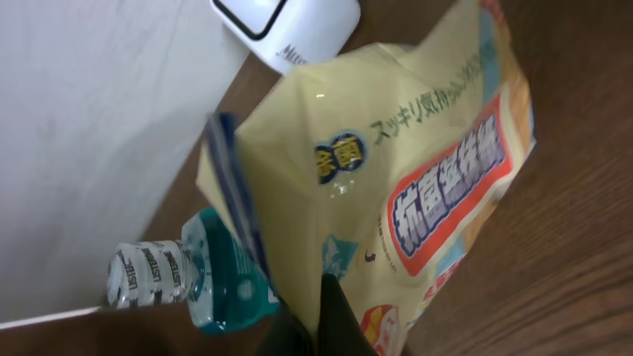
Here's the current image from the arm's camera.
Do you think point <46, 160> or point <428, 324> is closer to the camera? Answer: point <428, 324>
Do you think point <465, 335> or point <102, 72> is closer to the camera? Answer: point <465, 335>
Do you think point <98, 28> or point <566, 284> is closer to the camera? Answer: point <566, 284>
Please report the distance between the lens and point <41, 310>. Answer: 646 millimeters
Can you measure point <465, 335> to point <41, 310>? Answer: 808 millimeters
Between point <98, 28> and point <46, 160>, what's the distance? Answer: 201 millimeters
